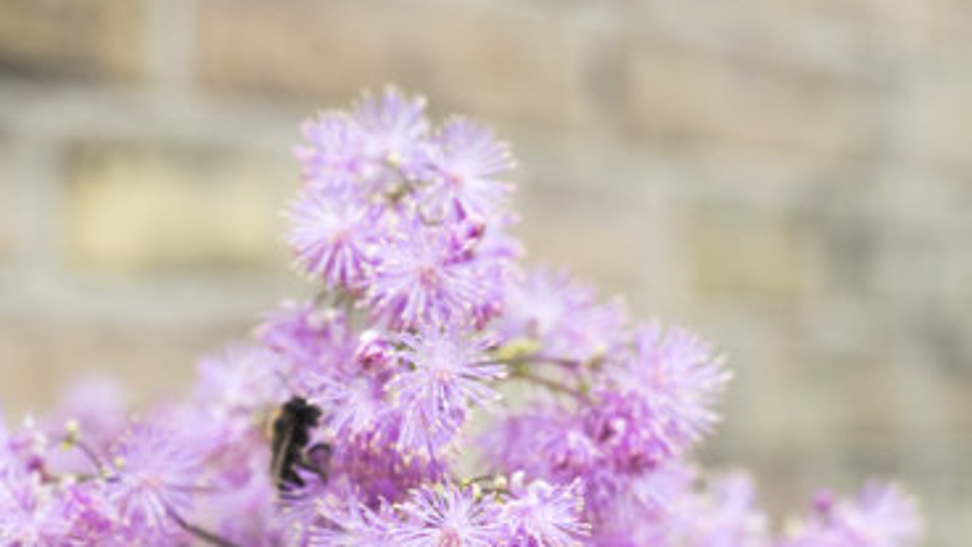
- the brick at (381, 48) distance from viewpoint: 143 cm
